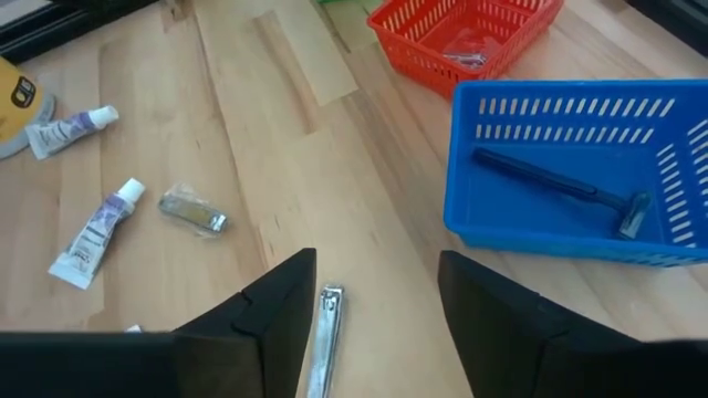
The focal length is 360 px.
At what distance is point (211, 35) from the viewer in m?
0.43

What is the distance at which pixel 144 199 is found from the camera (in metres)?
0.34

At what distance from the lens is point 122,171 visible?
14.06 inches

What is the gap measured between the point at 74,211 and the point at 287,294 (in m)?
0.37

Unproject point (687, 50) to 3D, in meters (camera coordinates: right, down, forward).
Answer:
(0.273, -0.121, 0.289)

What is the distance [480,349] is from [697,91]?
0.24m

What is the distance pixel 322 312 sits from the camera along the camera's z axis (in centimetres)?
24.6

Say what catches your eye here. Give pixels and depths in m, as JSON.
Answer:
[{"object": "blue basket", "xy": [553, 199], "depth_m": 0.254}]

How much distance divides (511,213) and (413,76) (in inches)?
5.97

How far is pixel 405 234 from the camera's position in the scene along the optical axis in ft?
0.88

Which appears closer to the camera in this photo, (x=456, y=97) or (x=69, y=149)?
(x=456, y=97)

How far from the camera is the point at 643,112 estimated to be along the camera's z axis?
231 millimetres

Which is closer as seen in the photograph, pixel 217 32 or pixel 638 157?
pixel 638 157

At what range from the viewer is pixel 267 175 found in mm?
319

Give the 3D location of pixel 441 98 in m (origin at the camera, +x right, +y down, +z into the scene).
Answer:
(0.081, -0.089, 0.317)

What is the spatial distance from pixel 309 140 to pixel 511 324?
0.914 feet

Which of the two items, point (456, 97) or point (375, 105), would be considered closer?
point (456, 97)

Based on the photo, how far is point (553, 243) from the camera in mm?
195
